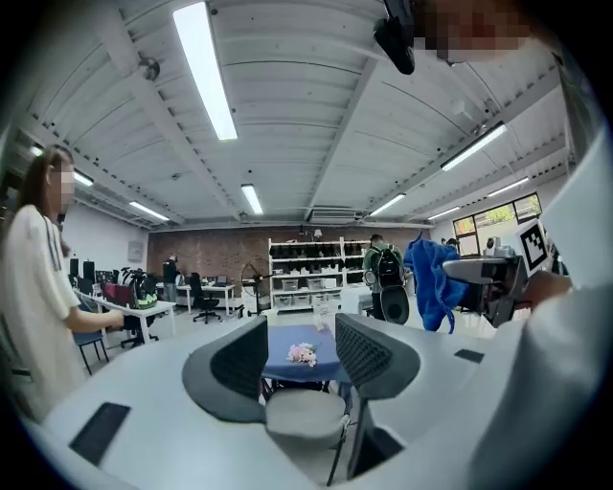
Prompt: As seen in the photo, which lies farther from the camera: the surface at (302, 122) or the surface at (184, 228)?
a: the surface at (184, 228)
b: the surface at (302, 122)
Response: a

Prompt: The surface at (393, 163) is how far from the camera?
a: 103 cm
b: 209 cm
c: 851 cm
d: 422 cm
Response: b

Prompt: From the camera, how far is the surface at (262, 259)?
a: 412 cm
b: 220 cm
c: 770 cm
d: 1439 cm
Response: a

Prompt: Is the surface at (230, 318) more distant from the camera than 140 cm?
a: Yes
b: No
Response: a

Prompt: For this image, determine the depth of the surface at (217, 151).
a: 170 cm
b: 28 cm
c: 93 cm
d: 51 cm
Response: a

